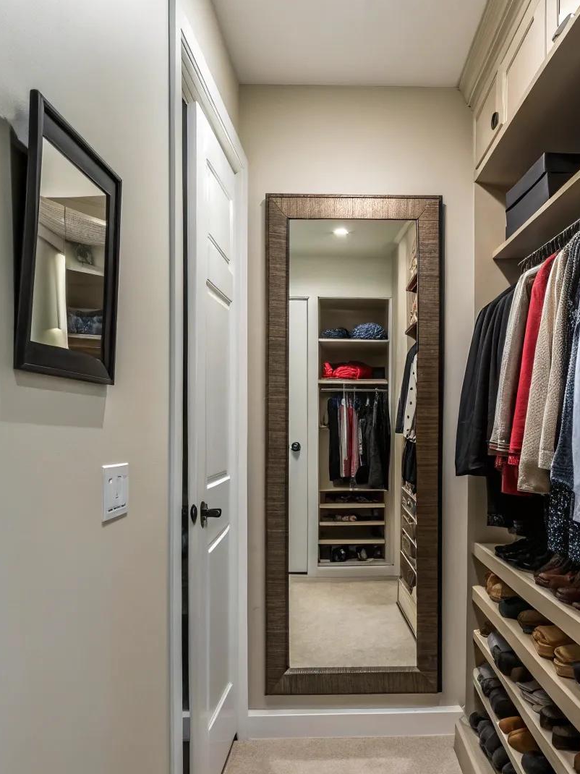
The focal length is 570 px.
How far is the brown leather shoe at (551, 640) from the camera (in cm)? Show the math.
Edge pixels: (531, 634), (554, 657)
Physical size across the line of sight ~ 8.4 cm
Size in the image = sqrt((554 - 531)**2 + (657 - 634)**2) = 33 px
Distance = focal length * physical size / size in the image = 570 * 8.4 / 33 = 145.1 cm
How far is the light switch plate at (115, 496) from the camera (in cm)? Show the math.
Edge pixels: (115, 463), (115, 520)
Physical size across the line of sight ~ 11.5 cm
Size in the image = 520 - 463 = 57 px
Distance = focal length * physical size / size in the image = 570 * 11.5 / 57 = 115.0 cm
